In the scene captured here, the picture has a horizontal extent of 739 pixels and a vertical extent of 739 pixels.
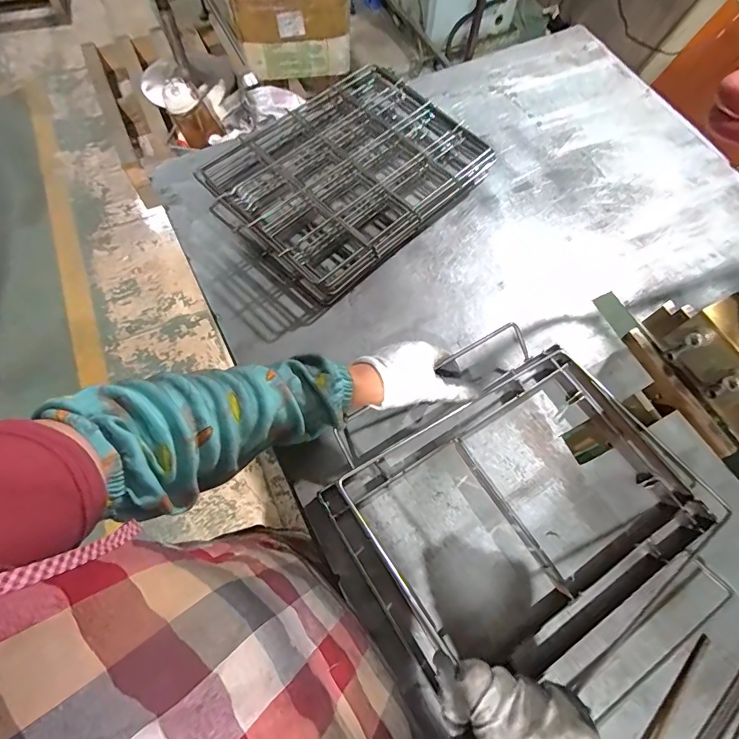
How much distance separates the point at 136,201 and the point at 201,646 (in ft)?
6.29

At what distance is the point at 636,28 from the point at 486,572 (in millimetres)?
2520

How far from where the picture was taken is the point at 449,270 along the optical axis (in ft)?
1.88

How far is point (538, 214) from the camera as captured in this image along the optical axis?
622 millimetres

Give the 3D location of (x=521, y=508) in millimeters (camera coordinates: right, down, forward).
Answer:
(158, 145, 460)

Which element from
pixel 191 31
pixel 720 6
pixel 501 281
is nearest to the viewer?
pixel 501 281

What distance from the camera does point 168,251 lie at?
161.9 cm

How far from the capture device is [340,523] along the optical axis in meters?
0.44

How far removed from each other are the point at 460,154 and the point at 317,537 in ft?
1.81

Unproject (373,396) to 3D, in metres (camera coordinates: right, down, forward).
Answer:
(0.003, 0.025, 0.414)

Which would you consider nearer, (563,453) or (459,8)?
(563,453)

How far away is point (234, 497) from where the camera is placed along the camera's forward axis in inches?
50.73

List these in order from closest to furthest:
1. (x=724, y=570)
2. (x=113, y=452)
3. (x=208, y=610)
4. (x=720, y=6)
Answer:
(x=208, y=610) → (x=113, y=452) → (x=724, y=570) → (x=720, y=6)

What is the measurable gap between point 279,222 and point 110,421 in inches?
13.35

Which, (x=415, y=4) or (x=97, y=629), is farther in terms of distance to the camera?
(x=415, y=4)

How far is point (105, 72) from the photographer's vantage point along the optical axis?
2.04 meters

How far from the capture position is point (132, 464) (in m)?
0.31

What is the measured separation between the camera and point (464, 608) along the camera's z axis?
419mm

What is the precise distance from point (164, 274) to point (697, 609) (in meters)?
1.69

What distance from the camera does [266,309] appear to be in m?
0.54

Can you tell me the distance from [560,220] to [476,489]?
0.40m

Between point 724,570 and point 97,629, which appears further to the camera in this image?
point 724,570

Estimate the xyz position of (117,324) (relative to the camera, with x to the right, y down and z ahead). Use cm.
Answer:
(-86.9, -15.5, 151.7)
